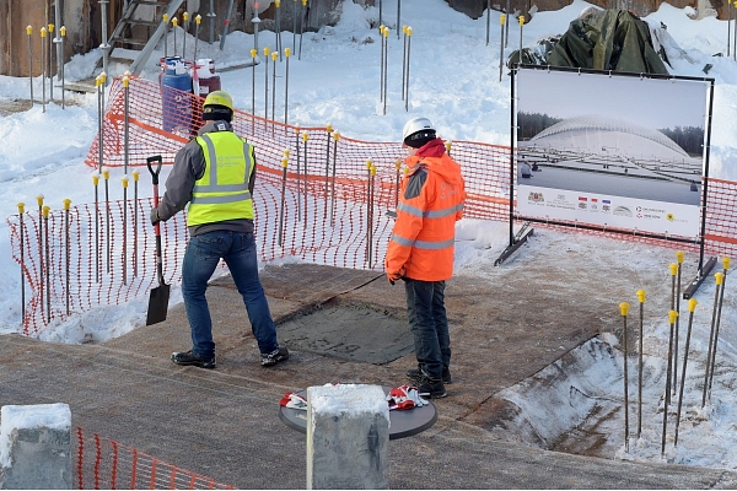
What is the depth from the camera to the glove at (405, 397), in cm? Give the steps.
Edge pixels: (389, 409), (428, 400)
Physical size across the view ≈ 21.5 cm
Size in the image = √((428 − 389)² + (409 − 400)²) = 40 px
Focal length ≈ 1290 px
Distance = focal length × physical size ÷ size in the image = 1290 × 21.5 ÷ 40 = 693.4 cm
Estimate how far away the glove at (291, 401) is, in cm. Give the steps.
Edge pixels: (280, 400), (307, 405)
Physical size across the view ≈ 14.2 cm
Size in the image = √((307 − 280)² + (405 − 400)²) = 27 px
Distance = focal length × physical size ÷ size in the image = 1290 × 14.2 ÷ 27 = 678.4 cm
